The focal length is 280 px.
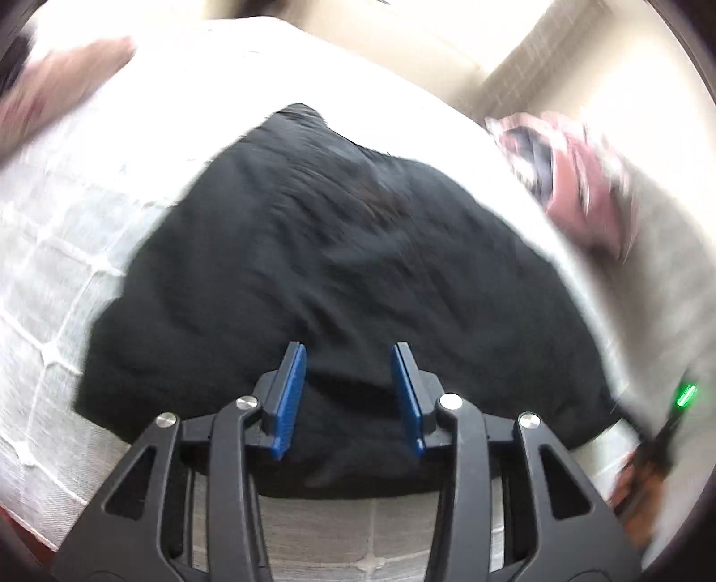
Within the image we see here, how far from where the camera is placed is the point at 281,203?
172 millimetres

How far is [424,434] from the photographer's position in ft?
0.215

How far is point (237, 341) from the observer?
11.1cm

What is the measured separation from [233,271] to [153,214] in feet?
0.275

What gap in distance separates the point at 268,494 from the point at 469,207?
37.2cm

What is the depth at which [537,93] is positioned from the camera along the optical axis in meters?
1.539

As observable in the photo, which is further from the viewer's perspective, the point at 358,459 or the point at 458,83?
the point at 458,83

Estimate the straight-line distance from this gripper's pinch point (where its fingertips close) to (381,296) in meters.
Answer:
0.054

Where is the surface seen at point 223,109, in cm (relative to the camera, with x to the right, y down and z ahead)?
(-14.1, -19.7, 24.7)

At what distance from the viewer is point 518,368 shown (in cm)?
20.3

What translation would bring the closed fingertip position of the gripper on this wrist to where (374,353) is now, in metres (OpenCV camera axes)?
(0.015, 0.003, 0.016)

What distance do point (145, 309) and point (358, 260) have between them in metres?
0.127

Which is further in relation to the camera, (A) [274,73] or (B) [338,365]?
(A) [274,73]

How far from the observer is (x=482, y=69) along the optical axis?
1593 mm

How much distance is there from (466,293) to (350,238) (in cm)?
11.3

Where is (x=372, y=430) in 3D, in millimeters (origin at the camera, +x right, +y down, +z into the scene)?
(13, 70, 119)

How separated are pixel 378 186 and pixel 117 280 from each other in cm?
22.4

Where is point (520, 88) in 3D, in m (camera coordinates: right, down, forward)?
(1.475, -1.649, 1.549)

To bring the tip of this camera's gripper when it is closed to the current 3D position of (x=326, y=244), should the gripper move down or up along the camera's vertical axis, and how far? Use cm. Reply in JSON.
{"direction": "up", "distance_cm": 5.9}

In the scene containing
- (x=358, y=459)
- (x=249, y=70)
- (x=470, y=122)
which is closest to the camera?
(x=358, y=459)

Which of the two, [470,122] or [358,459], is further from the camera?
[470,122]

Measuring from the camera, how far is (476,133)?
103.5cm

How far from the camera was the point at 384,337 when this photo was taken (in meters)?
0.156

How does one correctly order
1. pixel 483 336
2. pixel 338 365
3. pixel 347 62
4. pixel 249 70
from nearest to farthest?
pixel 338 365
pixel 483 336
pixel 249 70
pixel 347 62

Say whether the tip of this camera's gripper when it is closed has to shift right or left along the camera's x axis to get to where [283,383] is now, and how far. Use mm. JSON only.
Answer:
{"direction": "left", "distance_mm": 20}

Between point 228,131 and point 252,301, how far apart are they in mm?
203

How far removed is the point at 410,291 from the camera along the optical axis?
18.8 cm
